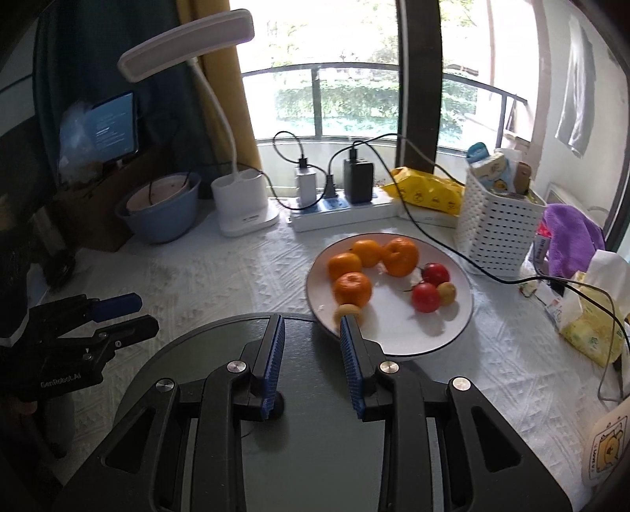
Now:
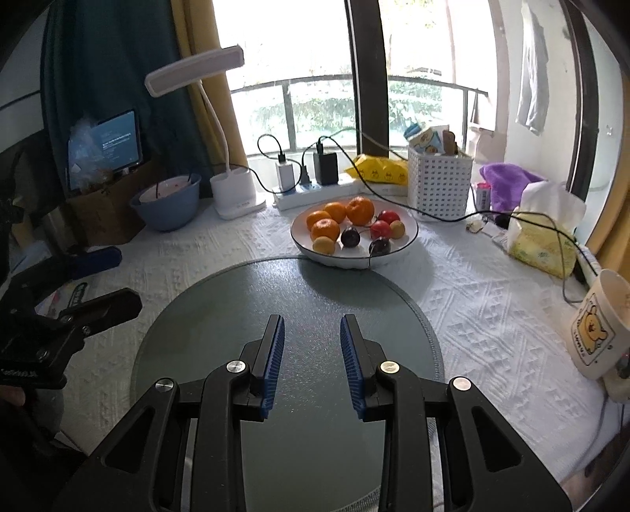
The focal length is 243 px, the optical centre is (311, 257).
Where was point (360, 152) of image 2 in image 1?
[401, 161]
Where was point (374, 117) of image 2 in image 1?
[422, 123]
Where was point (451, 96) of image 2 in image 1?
[487, 99]
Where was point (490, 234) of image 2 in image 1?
[544, 301]
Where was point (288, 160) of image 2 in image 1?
[310, 167]
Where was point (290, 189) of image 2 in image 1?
[311, 205]
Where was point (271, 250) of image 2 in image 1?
[279, 299]
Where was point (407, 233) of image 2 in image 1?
[457, 301]
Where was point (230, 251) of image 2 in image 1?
[226, 292]
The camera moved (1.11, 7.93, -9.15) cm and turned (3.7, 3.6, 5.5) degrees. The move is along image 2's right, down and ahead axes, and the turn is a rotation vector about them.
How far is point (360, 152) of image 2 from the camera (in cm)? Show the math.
In image 1: (401, 161)
Lens distortion: too large to triangulate
Depth ≈ 53.6 cm
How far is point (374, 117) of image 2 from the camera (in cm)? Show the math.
In image 1: (422, 123)
Lens distortion: too large to triangulate
Depth ≈ 46.7 cm
